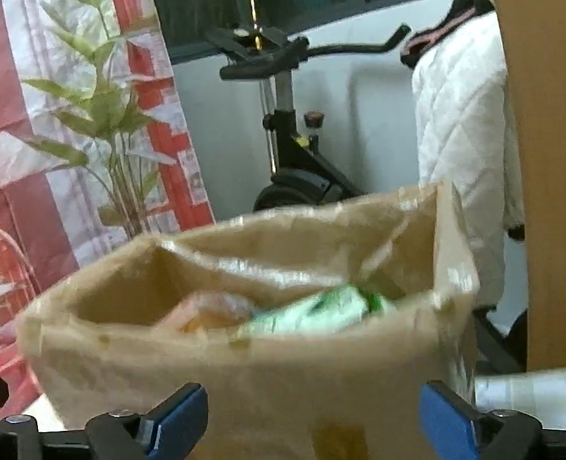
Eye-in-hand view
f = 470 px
**Question:** Tell me the distance from the camera to the orange packet located at (210,309). (in metres) Answer in a sentence.
**Answer:** The camera is 0.396 m from the orange packet located at (210,309).

**Question:** Which is farther out, the spot at (161,215) or the spot at (335,156)? Answer in a sentence.
**Answer:** I'd go with the spot at (335,156).

**Question:** How far away from the viewer does the green packet located at (317,312) sit in metres? Answer in a sentence.
**Answer:** I'd estimate 0.333 m.

**Question:** Find the distance between the spot at (117,186) and the camera. (in metres) Tell me briefly.
**Answer:** Around 1.129 m.

